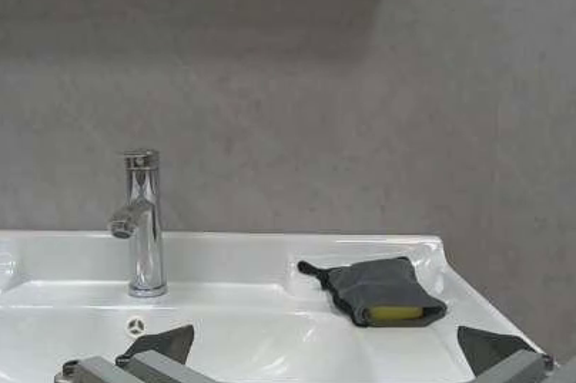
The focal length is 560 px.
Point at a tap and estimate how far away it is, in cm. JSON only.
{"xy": [137, 219], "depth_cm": 64.4}
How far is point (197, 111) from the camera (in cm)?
77.9
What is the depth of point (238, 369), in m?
0.669
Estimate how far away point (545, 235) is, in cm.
82.6
